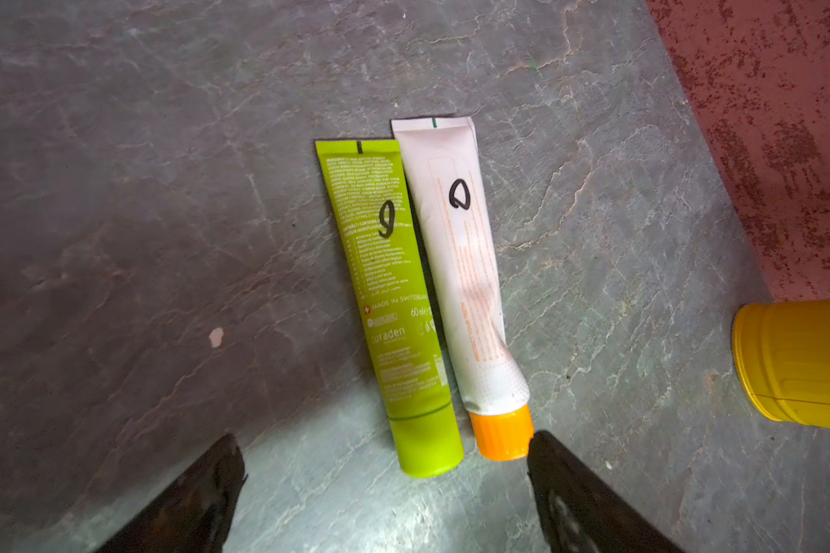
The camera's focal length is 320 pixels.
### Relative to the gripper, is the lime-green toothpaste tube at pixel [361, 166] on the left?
yes

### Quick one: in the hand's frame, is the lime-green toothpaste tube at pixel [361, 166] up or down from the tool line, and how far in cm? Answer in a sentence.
The TCP, moving up or down in the tool frame to center on the lime-green toothpaste tube at pixel [361, 166], needs to go 5.9 centimetres up.

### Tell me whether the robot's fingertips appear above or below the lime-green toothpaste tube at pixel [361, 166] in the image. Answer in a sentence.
The robot's fingertips appear below the lime-green toothpaste tube at pixel [361, 166] in the image.

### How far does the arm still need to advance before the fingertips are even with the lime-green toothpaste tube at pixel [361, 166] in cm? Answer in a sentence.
Along the tool axis, the lime-green toothpaste tube at pixel [361, 166] sits beyond the tool tip by 10.6 centimetres.

